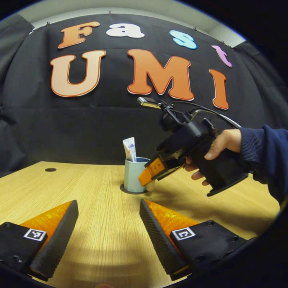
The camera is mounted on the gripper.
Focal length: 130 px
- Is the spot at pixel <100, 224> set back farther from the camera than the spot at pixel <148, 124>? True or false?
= False.
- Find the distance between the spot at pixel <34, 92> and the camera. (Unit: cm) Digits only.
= 46.4
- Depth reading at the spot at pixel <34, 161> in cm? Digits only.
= 54.0
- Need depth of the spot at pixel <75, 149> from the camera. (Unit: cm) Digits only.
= 59.2
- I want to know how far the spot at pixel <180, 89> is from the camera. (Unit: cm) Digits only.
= 64.5
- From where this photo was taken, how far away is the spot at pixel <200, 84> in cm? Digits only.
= 66.3
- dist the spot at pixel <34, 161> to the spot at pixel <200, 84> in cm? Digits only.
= 113.2
